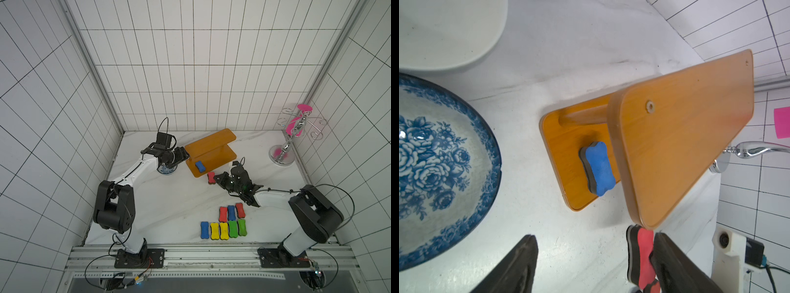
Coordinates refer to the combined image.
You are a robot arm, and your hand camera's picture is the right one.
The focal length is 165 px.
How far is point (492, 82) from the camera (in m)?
0.177
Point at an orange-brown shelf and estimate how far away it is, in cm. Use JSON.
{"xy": [678, 139], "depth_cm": 13.2}
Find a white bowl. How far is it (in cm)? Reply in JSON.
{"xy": [424, 33], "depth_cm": 14.6}
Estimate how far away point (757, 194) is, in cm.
56.0
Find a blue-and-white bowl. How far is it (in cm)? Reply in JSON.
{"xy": [412, 164], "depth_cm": 13.9}
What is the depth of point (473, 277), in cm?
17.4
